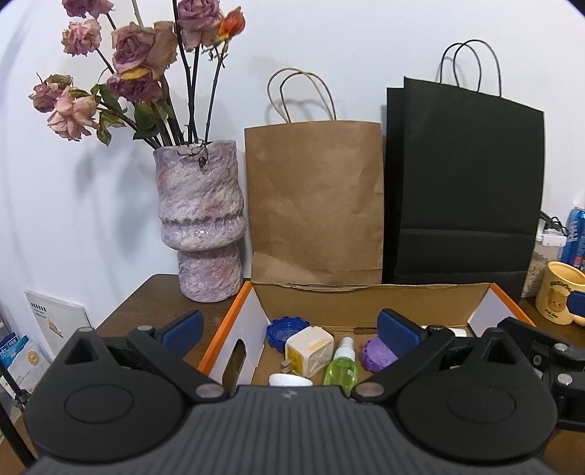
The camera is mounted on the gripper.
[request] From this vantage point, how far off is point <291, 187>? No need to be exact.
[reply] 39 cm.
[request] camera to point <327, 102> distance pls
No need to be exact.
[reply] 39 cm.
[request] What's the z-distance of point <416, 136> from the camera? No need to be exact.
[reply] 30 cm.
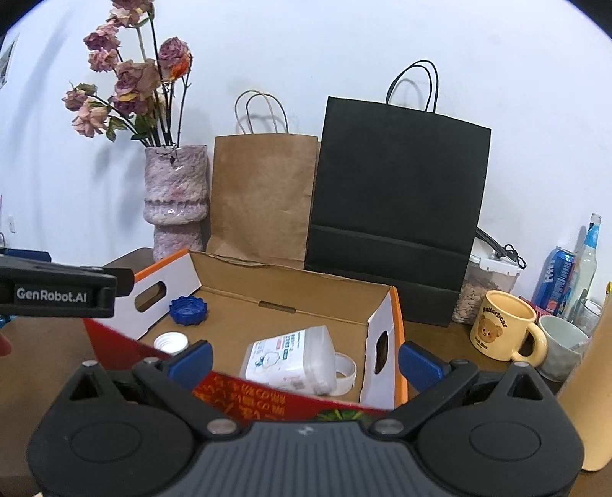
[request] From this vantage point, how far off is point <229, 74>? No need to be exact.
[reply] 46 cm.
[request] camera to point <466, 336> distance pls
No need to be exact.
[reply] 41 cm.
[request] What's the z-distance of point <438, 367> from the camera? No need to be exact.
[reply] 10 cm.
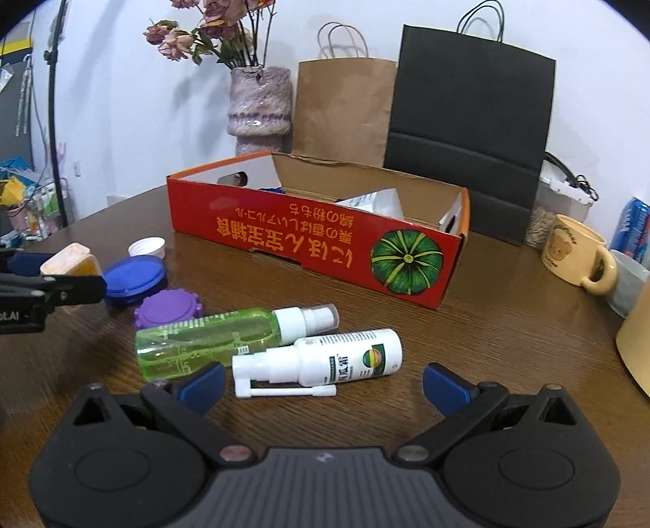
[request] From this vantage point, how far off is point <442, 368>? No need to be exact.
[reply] 12 cm.
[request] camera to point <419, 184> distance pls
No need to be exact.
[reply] 41 cm.
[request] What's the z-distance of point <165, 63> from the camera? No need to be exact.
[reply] 62 cm.
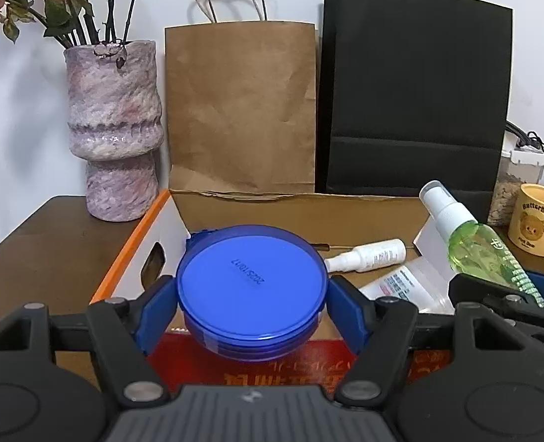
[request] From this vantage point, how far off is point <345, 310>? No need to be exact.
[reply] 13 cm.
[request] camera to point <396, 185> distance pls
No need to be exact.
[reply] 47 cm.
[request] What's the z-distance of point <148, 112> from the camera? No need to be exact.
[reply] 44 cm.
